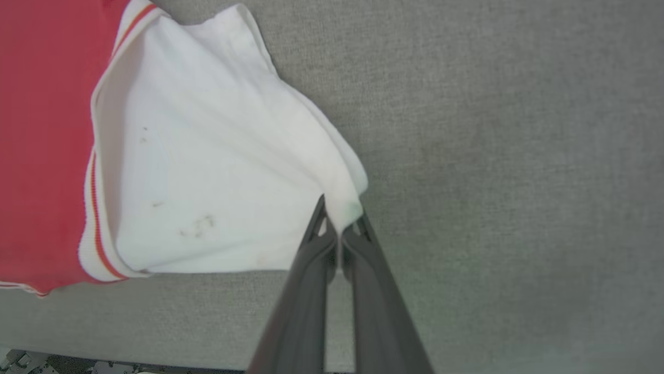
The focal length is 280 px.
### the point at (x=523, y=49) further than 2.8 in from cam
yep

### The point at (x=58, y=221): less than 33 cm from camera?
yep

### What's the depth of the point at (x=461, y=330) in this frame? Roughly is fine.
14 cm

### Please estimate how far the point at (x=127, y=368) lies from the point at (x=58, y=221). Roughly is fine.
10 cm

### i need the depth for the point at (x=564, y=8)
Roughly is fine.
12 cm

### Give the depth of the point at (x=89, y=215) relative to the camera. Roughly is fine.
15 cm

